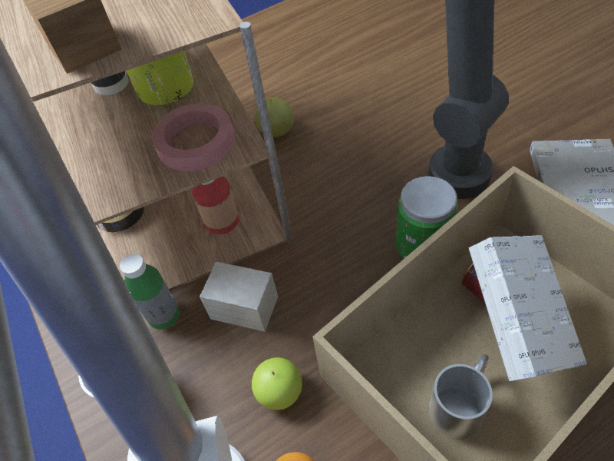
Say the depth of the book seen at (579, 172).

Depth: 879 mm.

Depth of the bottle seen at (150, 292) from the viewer?

Looks like 730 mm.

The jar seen at (423, 211) is how far from the camera?

The depth is 737 mm.

Give me the depth of the box seen at (239, 296).

Approximately 747 mm.

is pixel (123, 359) more distant from the lens than pixel (251, 161)
Answer yes or no.

no

